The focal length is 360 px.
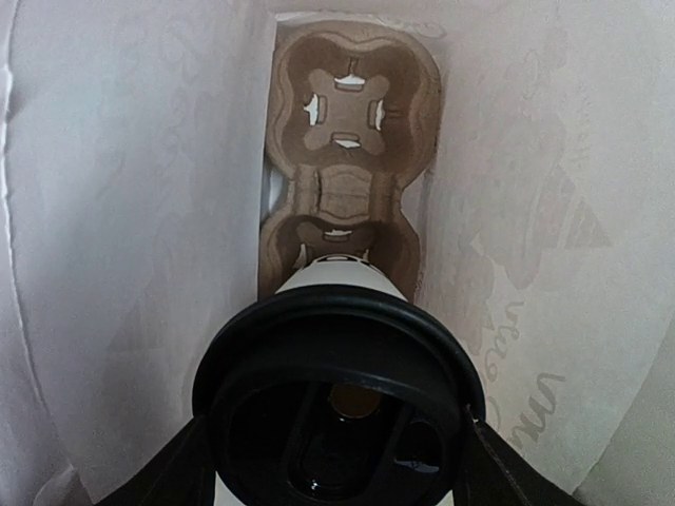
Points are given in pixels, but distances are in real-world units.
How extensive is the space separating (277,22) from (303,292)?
0.207m

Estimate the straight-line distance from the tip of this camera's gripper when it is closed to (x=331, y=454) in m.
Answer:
0.007

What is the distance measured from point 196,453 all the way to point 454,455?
6.5cm

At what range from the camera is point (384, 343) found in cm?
8.3

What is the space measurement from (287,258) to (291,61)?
14.1cm

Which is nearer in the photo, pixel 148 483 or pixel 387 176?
pixel 148 483

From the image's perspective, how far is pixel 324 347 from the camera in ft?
0.262

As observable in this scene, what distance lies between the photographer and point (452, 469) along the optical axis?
81 millimetres

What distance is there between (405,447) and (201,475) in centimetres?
5.4

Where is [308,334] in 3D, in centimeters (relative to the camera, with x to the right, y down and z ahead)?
(-0.5, 2.0, 8.4)

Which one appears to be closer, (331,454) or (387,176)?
(331,454)

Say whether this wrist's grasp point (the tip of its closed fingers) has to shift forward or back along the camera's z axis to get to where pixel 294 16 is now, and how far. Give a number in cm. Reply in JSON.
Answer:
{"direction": "forward", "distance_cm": 12.4}

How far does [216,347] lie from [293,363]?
0.026 meters

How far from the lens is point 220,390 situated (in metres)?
0.082

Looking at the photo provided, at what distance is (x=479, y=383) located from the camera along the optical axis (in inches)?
3.49

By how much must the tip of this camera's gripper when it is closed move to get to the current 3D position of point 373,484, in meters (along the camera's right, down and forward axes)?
(0.011, 0.010, -0.011)

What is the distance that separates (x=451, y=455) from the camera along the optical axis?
3.11 inches

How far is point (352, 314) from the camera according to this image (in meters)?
0.089

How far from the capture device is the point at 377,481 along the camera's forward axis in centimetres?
8.3

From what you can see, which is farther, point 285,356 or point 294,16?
point 294,16

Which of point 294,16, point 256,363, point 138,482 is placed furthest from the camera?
point 294,16

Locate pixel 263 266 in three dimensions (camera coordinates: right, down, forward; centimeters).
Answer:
(-4.8, 1.1, 26.0)

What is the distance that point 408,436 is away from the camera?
81 millimetres

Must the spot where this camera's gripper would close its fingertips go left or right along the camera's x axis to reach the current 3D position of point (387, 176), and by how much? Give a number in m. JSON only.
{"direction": "right", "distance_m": 0.039}

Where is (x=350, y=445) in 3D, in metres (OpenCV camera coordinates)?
(0.006, 0.052, 0.088)

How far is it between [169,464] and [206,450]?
0.019 meters

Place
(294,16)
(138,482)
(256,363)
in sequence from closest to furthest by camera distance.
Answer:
(138,482) → (256,363) → (294,16)
